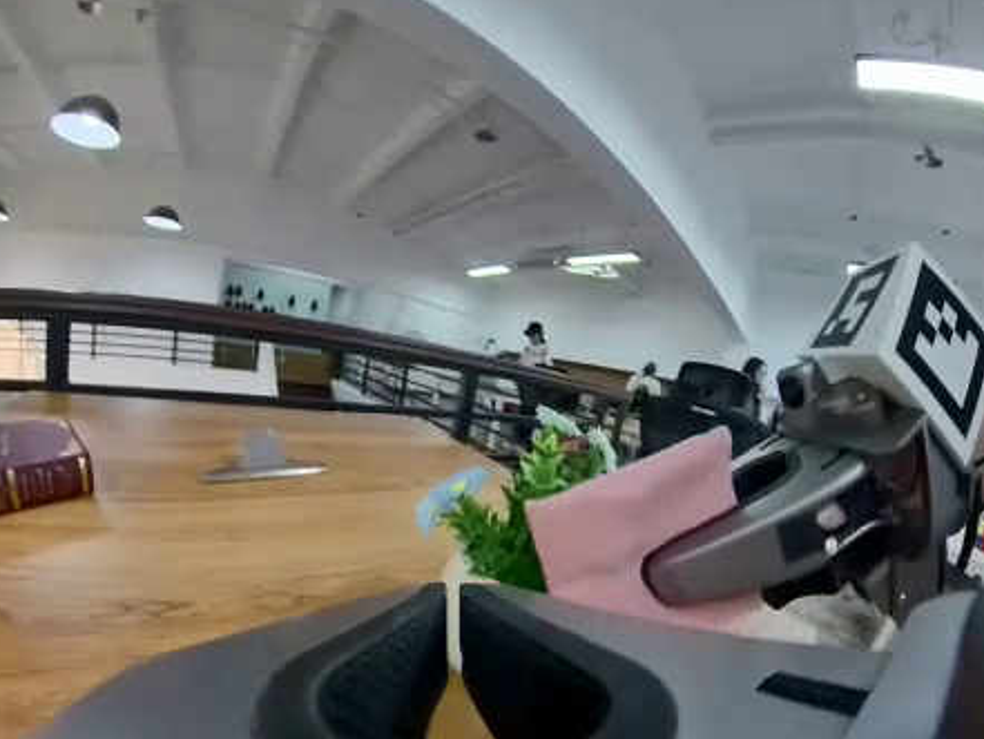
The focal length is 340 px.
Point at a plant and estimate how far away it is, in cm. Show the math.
Position in the image: (561, 456)
Edge pixels: (471, 568), (556, 413)
Apparent size = √((556 - 471)² + (568 - 413)²) = 177 px
Actual size ≈ 11.5 cm
Distance = focal length · actual size / apparent size = 340 · 11.5 / 177 = 22.1 cm
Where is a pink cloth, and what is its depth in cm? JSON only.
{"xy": [594, 532], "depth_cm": 14.8}
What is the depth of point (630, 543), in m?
0.143
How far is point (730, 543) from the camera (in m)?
0.108
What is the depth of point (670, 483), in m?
0.142
